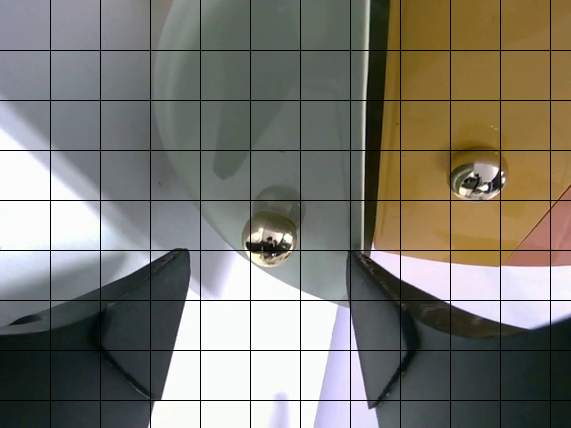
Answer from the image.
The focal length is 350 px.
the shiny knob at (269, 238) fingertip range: 1.6 centimeters
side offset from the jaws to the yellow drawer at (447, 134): 7.2 centimeters right
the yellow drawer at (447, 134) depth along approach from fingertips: 3.2 centimeters
